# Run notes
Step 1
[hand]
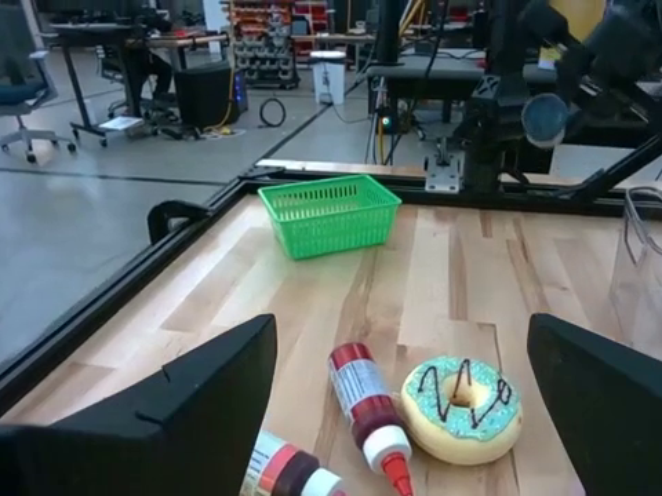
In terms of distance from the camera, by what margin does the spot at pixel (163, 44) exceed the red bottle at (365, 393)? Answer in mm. 3711
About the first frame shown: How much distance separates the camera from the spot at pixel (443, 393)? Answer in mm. 299
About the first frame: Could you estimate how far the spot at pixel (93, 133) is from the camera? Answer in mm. 4194
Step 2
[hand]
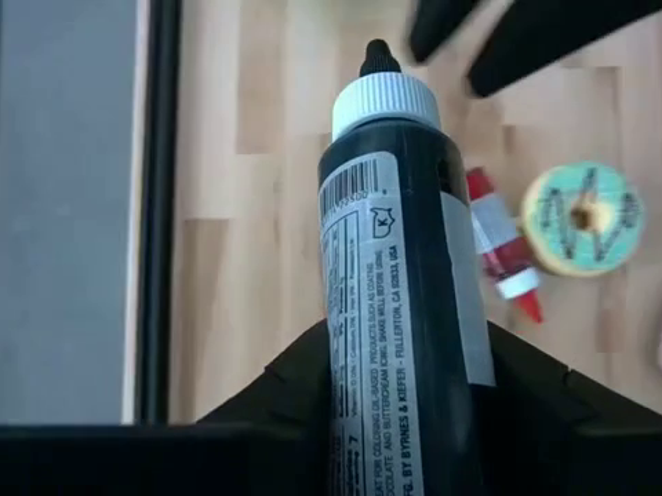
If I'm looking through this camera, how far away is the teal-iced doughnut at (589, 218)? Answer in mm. 301
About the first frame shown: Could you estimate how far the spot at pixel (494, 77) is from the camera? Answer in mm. 563
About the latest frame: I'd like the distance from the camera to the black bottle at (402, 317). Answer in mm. 73
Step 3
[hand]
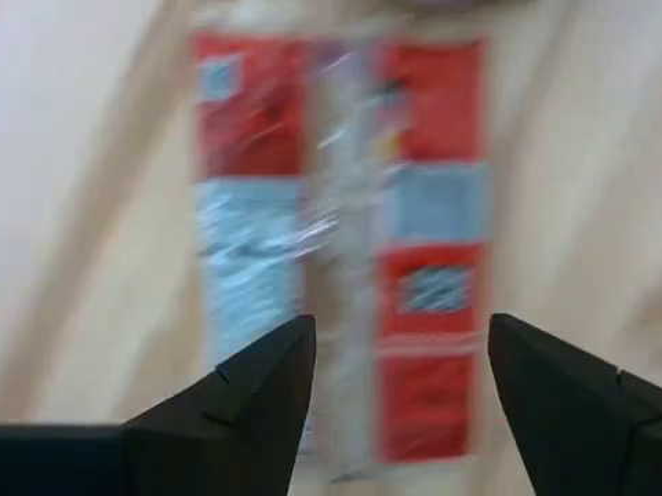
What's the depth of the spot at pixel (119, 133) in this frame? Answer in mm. 166
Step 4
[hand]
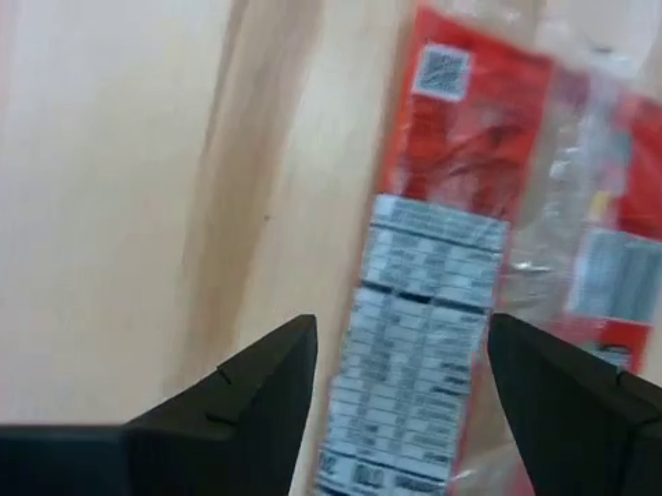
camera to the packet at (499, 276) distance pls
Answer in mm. 137
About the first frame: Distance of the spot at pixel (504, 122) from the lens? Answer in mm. 559
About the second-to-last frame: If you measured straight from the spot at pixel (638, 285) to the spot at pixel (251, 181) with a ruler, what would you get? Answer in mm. 164
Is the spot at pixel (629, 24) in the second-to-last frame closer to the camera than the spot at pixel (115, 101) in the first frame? yep
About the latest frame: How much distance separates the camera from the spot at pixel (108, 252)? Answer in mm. 117
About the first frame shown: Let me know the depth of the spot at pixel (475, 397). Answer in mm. 301
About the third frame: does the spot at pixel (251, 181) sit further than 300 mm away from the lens nope
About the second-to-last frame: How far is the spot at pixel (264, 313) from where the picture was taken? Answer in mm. 144
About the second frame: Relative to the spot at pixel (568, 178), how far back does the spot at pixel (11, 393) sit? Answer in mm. 1105
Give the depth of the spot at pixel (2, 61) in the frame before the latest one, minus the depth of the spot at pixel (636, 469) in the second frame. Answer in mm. 116
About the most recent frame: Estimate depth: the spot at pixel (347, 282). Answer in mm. 131
